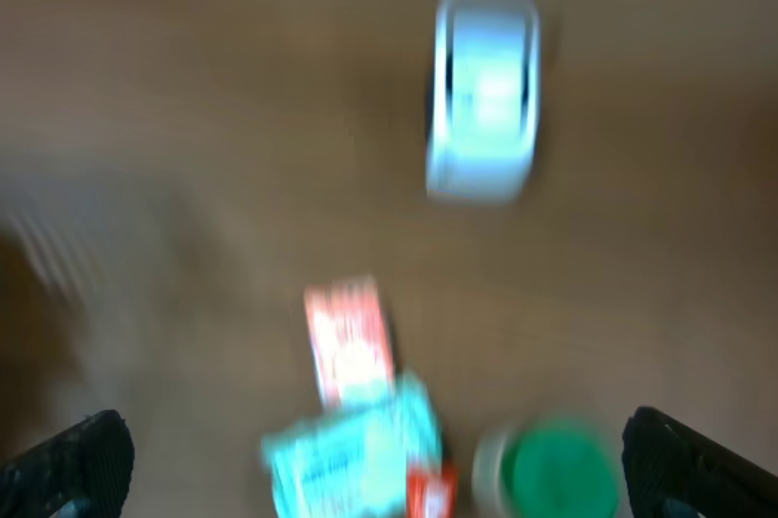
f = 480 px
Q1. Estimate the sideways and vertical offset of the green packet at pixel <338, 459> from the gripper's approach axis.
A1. 0.027 m to the left, then 0.176 m down

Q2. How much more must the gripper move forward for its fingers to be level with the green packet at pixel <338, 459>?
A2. 0.153 m

